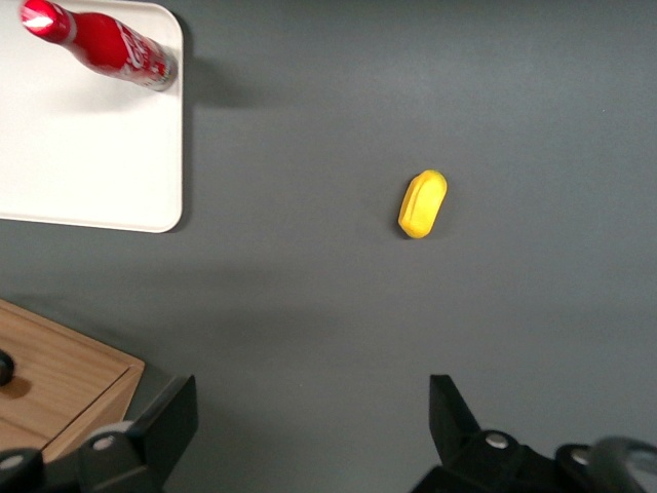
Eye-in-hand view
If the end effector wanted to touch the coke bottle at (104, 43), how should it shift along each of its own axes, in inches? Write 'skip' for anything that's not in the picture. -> The hand-frame displacement from the fingertips to the coke bottle at (104, 43) is 7.6 inches to the left, 8.1 inches up and 8.5 inches forward.
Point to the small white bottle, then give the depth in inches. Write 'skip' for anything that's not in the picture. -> skip
